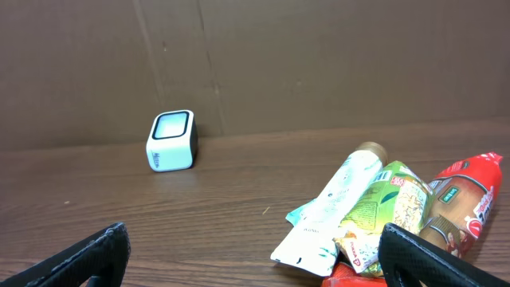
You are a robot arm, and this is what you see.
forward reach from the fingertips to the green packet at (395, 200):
13.4 centimeters
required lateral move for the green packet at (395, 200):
right
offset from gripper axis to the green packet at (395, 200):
13.9 centimeters to the right and 8.5 centimeters down
